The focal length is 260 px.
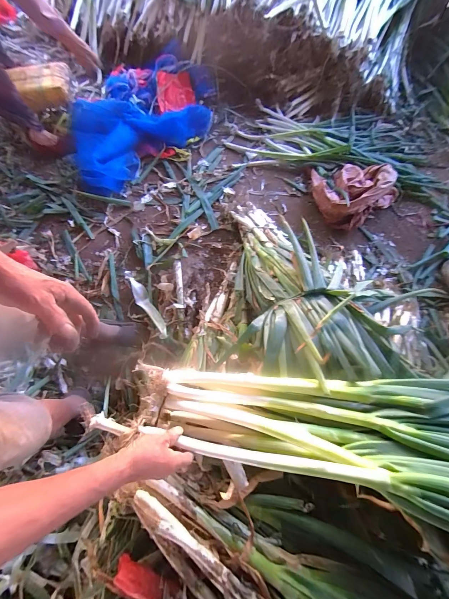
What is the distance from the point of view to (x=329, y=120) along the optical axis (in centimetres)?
141.3

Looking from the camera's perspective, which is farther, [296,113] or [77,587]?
[296,113]

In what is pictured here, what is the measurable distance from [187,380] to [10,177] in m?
1.365

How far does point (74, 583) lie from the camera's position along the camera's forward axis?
2.368ft

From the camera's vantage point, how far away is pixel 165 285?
102.0 centimetres

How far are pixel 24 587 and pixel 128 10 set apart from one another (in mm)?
2563

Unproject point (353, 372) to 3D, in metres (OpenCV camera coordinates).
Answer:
(0.296, 0.166, 0.601)

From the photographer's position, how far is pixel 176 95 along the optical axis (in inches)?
57.48

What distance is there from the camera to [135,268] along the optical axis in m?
1.162

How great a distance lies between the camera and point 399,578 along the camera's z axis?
472 millimetres

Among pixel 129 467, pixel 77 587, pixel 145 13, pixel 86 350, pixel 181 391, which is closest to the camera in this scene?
pixel 129 467

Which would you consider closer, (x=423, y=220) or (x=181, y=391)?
(x=181, y=391)

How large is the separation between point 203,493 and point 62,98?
1725 millimetres

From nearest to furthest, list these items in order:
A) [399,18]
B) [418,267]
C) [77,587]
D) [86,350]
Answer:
1. [77,587]
2. [86,350]
3. [418,267]
4. [399,18]

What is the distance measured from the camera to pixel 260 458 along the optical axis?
478 mm

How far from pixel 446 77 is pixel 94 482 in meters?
2.097

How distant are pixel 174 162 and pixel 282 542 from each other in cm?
149.7

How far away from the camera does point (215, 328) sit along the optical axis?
850mm

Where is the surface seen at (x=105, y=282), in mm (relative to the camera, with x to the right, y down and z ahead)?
(-512, -74, 1125)

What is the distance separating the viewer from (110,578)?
0.528 m

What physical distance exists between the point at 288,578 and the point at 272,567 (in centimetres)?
3.0

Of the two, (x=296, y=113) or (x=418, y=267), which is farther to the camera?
(x=296, y=113)

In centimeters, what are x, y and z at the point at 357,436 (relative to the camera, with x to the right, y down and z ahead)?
(27.0, 27.8, 53.1)
